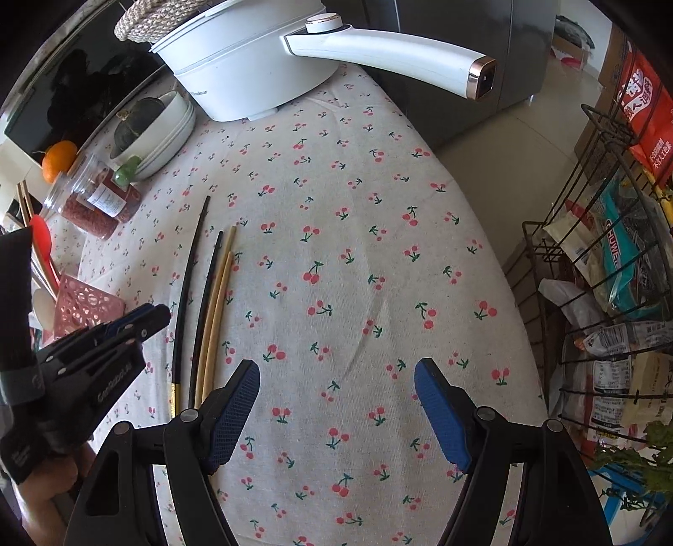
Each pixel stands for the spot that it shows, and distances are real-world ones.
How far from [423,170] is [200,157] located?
287mm

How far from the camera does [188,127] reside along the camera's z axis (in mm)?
284

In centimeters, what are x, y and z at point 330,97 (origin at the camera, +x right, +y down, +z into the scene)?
(-1.0, -25.2, 25.8)

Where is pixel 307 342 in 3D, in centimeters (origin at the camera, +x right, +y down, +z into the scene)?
(-2.1, 3.3, 17.8)

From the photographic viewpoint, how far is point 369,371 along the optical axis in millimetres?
162

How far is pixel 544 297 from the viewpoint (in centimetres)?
23.1

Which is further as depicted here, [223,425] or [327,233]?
[327,233]

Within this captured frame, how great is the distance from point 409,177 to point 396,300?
111 millimetres

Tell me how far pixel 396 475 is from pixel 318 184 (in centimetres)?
23.8

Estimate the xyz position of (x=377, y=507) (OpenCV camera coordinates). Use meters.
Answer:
(0.026, 0.141, 0.128)

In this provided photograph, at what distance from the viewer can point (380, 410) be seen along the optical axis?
152mm

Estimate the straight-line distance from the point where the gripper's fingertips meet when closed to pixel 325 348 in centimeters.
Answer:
4.5

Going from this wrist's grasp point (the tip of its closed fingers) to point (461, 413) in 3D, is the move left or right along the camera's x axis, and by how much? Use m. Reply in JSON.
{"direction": "right", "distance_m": 0.040}

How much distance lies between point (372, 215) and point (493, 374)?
14.6cm

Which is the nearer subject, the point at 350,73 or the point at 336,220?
the point at 336,220

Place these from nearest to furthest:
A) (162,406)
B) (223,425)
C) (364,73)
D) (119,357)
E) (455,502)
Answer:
(223,425)
(119,357)
(455,502)
(162,406)
(364,73)

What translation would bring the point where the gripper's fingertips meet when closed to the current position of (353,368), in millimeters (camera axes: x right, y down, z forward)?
(9, 11, 36)

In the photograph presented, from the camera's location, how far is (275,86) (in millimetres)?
229

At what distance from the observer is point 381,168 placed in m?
0.21

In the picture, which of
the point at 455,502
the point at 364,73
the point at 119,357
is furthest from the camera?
the point at 364,73

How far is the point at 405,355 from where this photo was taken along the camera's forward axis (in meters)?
0.16

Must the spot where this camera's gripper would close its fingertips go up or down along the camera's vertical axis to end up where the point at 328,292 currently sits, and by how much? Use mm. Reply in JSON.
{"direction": "up", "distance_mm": 38}

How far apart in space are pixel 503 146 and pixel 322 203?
0.67m

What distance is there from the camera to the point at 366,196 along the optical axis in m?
0.20

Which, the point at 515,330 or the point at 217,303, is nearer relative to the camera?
the point at 515,330

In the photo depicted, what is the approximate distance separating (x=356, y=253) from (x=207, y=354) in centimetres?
14.3

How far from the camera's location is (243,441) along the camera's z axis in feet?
0.54
